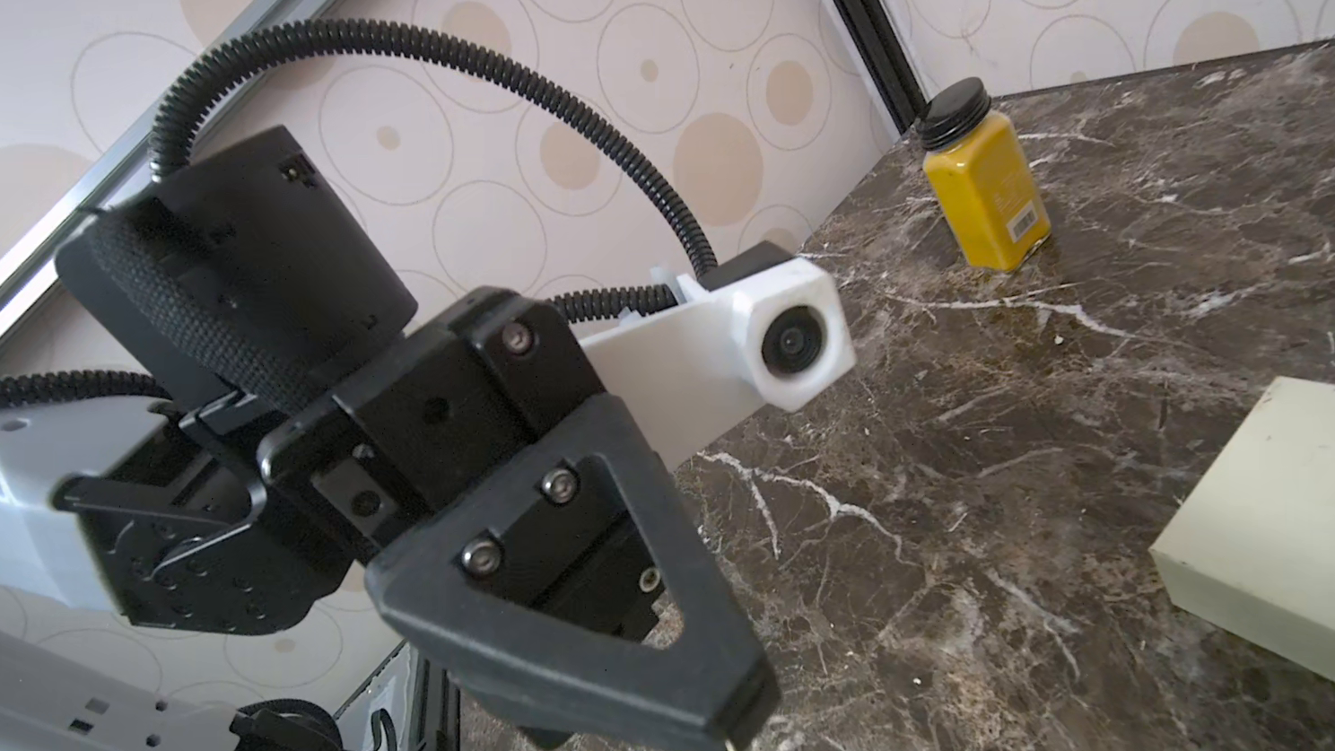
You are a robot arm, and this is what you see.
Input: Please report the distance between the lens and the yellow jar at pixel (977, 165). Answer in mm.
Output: approx. 355 millimetres
